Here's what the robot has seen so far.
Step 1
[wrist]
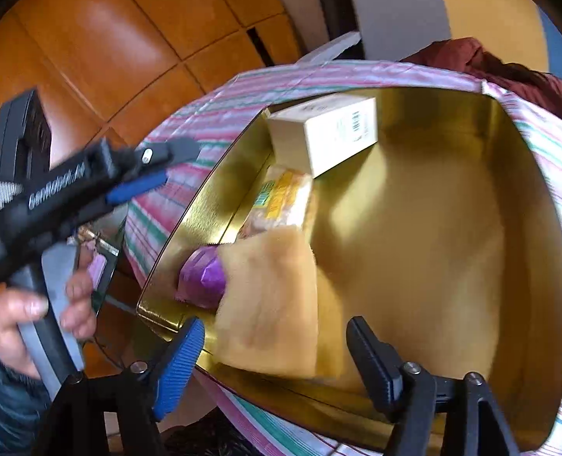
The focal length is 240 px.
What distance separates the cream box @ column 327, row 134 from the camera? 18.9cm
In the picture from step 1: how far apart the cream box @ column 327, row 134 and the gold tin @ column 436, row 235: 11.9cm
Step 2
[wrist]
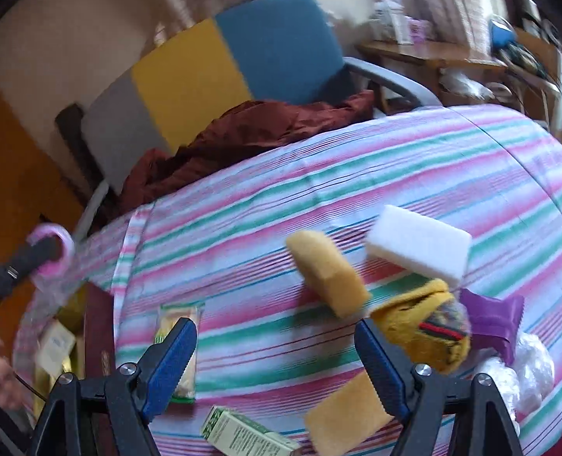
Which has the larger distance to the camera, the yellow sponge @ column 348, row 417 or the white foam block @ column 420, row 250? the white foam block
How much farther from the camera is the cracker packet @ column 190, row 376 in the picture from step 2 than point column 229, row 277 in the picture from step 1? 5.1cm
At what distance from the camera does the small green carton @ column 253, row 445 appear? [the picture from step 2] 11.4cm
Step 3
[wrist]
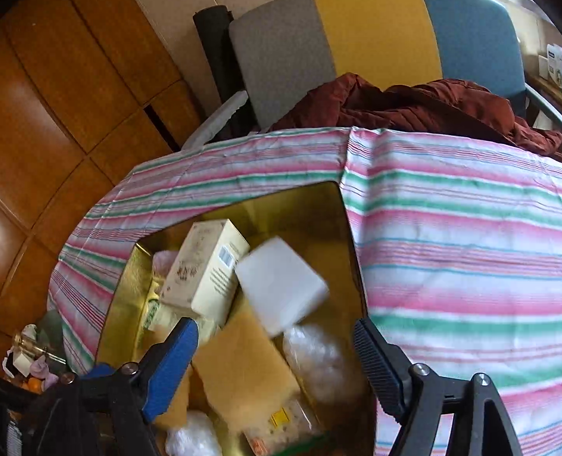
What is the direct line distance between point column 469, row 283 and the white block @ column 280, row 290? 17.5cm
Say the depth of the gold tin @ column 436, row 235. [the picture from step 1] 15.1cm
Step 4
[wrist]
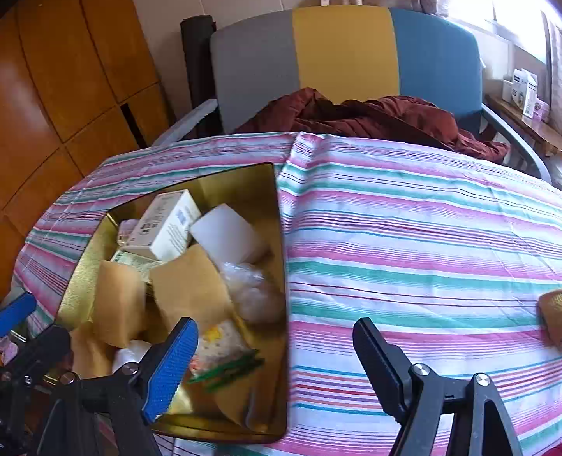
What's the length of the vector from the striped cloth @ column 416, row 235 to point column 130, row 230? 37.3cm
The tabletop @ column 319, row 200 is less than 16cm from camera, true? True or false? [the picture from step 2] false
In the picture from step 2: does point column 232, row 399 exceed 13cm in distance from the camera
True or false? true
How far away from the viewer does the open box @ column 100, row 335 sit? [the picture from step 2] 22.9cm
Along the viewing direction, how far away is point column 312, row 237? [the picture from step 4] 26.1cm
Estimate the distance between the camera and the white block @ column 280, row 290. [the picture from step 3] 19.7cm
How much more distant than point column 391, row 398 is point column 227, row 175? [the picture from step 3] 34.7cm
